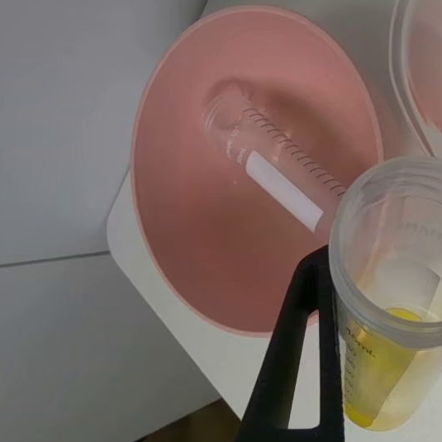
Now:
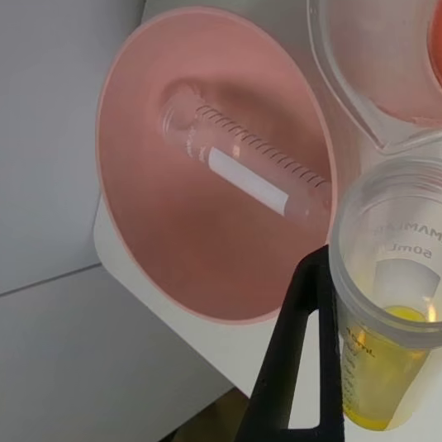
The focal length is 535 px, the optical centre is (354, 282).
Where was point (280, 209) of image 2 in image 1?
[311, 225]
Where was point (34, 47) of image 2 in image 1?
[89, 23]
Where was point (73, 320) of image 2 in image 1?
[69, 306]
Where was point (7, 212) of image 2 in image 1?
[27, 183]
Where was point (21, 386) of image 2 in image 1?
[2, 364]
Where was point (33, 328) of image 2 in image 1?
[26, 306]
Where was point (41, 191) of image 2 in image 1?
[65, 168]
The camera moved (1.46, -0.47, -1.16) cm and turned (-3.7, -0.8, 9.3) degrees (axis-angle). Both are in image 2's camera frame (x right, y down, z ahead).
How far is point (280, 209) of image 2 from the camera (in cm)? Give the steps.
Same point in image 1: (311, 225)
Lens distortion: small
Corrected for the turn = (311, 225) rotated by (3.7, 0.8, -9.3) degrees = (307, 197)
Shift in x = 307 - 280 = 27 px
Pixels from centre = 307 - 354 = -47 px
Depth = (focal length × move right - pixels from centre × move ahead) / shift = (535 × 1.46 - (-47) × (-1.16)) / 27 = (781.1 - 54.52) / 27 = 726.58 / 27 = 26.9 cm
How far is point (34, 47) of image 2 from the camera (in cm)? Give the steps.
Same point in image 1: (89, 23)
Lens distortion: small
Corrected for the turn = (89, 23) rotated by (3.7, 0.8, -9.3) degrees = (48, 29)
Shift in y = 29 - 47 = -18 px
Pixels from centre = 29 - 282 = -253 px
Depth = (focal length × move down - pixels from centre × move ahead) / shift = (535 × (-0.47) - (-253) × (-1.16)) / (-18) = (-251.45 - 293.48) / (-18) = -544.93 / (-18) = 30.3 cm
